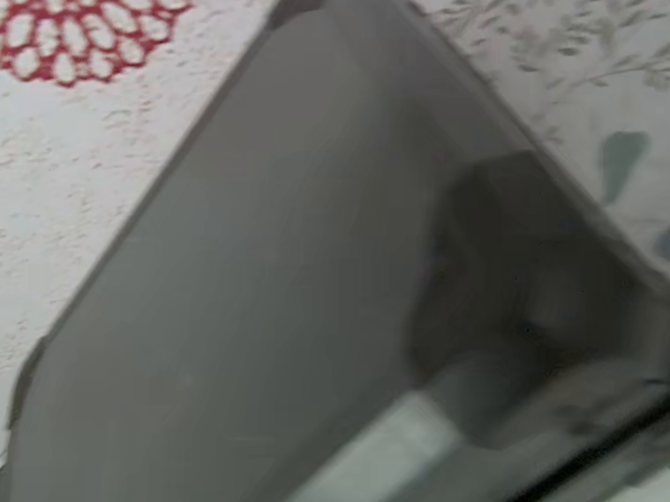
- Find the distance between the spot at (125, 420) and the camera. Give it in centimeters. Roughly is fine. Answer in JSON.
- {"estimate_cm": 25}
- Tell me the distance from the camera to the spot at (584, 167). Give it in centimeters. Roughly is fine. Answer in JSON.
- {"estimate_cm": 26}
- Is the spot at (279, 228) or is the spot at (568, 54) the farther one from the camera? Answer in JSON.
- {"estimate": "spot at (568, 54)"}
- How long would a straight line from the spot at (279, 228) to the spot at (647, 419) be in centimeters? Roughly is fine. Answer in JSON.
- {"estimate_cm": 13}
